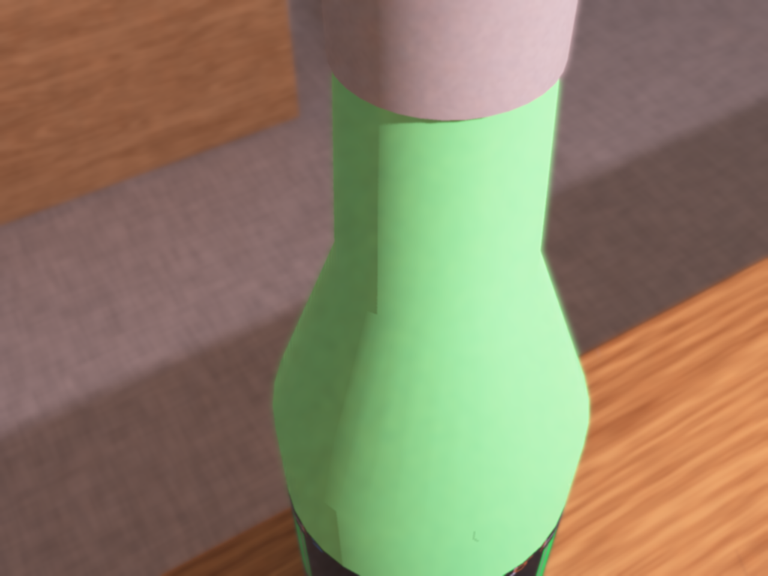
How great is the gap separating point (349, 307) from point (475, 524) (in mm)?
44

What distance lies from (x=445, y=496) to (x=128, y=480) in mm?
919

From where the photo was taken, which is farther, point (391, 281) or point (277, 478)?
point (277, 478)

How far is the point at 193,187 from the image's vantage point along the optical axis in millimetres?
1309

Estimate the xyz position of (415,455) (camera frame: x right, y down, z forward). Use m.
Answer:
(0.005, 0.026, 0.136)

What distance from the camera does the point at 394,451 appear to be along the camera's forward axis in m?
0.136

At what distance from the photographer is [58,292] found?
1.176 meters

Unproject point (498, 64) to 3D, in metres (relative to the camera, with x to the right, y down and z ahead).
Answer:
(0.012, -0.024, 0.092)

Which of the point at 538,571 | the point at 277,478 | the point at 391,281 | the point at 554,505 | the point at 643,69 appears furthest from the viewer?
the point at 643,69

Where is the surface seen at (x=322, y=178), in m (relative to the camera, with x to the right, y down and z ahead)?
(-0.095, -0.168, 1.319)

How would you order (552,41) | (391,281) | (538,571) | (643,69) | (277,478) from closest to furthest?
(552,41), (391,281), (538,571), (277,478), (643,69)

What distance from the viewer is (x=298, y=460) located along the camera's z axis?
15.1 centimetres

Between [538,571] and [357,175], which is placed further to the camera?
[538,571]

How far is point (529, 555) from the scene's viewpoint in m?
0.165

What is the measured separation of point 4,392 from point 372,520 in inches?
40.93

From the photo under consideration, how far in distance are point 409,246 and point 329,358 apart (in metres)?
0.031

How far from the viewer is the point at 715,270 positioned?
118.5 cm

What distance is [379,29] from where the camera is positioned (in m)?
0.091

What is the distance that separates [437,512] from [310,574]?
62mm

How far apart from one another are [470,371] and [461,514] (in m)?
0.028

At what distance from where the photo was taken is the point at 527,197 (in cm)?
11.2

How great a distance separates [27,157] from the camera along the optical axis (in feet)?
3.956
